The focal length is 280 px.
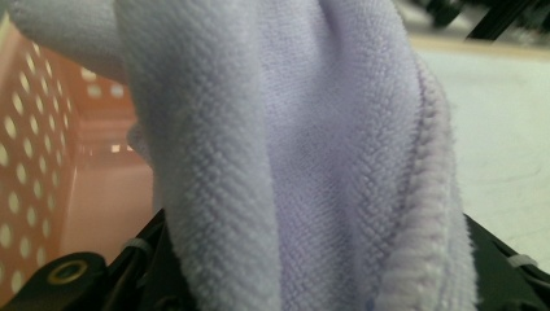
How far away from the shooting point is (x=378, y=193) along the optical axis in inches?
2.45

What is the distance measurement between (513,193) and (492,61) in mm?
262

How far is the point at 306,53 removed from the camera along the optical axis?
76 millimetres

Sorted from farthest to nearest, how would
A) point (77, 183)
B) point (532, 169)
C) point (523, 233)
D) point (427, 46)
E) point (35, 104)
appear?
point (427, 46)
point (532, 169)
point (523, 233)
point (77, 183)
point (35, 104)

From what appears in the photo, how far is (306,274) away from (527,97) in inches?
19.49

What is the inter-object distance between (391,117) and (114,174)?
0.201 meters

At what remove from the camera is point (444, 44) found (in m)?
0.428

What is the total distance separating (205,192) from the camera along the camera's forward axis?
5.6 cm

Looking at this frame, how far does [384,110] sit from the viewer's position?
65 mm

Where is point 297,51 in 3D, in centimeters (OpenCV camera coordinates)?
(0.6, -2.8, 7.5)

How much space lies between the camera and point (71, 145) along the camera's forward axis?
0.202 metres

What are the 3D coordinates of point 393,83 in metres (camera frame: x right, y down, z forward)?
(0.028, -0.017, 0.067)

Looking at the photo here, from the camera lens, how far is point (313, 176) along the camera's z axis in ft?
0.235

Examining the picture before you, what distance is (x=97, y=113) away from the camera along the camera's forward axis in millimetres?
221

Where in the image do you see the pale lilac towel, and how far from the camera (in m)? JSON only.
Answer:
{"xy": [305, 161], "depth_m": 0.073}

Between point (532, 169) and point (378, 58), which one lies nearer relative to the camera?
point (378, 58)

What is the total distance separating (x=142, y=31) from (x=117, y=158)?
0.590 ft
